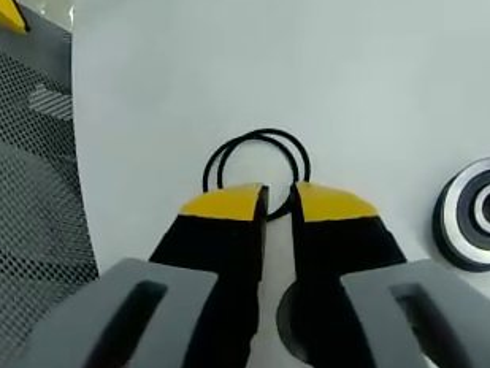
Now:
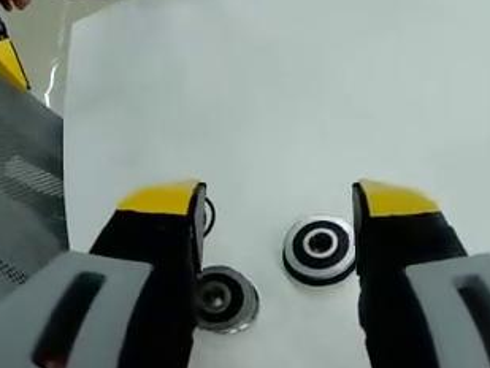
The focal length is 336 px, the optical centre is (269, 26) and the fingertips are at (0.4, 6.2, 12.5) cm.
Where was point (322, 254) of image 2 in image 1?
out of view
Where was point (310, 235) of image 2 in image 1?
[483, 194]
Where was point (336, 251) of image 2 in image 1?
out of view
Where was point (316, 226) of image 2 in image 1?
out of view
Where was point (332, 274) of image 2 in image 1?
out of view
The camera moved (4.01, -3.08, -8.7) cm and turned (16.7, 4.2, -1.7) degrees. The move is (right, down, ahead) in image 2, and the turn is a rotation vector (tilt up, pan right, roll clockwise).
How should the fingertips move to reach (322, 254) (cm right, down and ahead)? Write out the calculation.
Match in image 1: out of view, so can't triangulate
Depth ≈ 14.8 cm
Right of the camera ≈ 2.8 cm
Down from the camera ≈ 12.2 cm
From the fingertips = (right, down, depth) - fingertips = (2.8, 12.2, 14.8) - (0.4, 6.2, 12.5) = (2.4, 6.0, 2.3) cm
If I closed now, would that point be between the fingertips? no
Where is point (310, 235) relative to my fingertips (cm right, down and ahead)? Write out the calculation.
Match in image 1: (483, 194)
Lens distortion: too large to triangulate
Depth ≈ 16.0 cm
Right of the camera ≈ 2.2 cm
Down from the camera ≈ 11.6 cm
From the fingertips = (right, down, depth) - fingertips = (2.2, 11.6, 16.0) - (0.4, 6.2, 12.5) = (1.8, 5.4, 3.5) cm
If I closed now, would that point be between the fingertips? no
